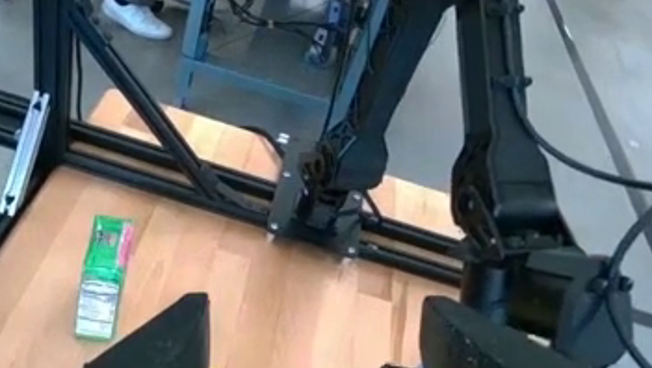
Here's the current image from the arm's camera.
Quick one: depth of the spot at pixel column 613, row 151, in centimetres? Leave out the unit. 306.4
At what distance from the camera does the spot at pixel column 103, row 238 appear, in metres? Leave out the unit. 0.559
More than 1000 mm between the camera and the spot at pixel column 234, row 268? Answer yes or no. No
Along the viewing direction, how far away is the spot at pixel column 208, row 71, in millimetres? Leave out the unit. 2150
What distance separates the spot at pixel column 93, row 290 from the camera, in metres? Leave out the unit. 0.550
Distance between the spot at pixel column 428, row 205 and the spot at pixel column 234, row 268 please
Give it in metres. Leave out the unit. 0.344
